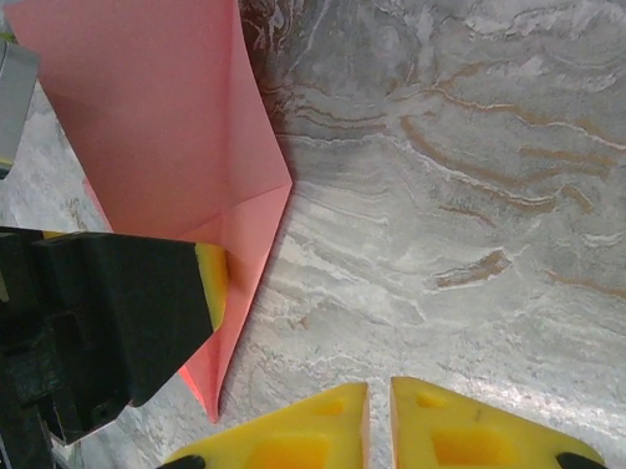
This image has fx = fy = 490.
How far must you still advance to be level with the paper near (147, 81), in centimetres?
12.3 cm

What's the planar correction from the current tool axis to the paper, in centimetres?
left 8.9 cm; up 4.1 cm

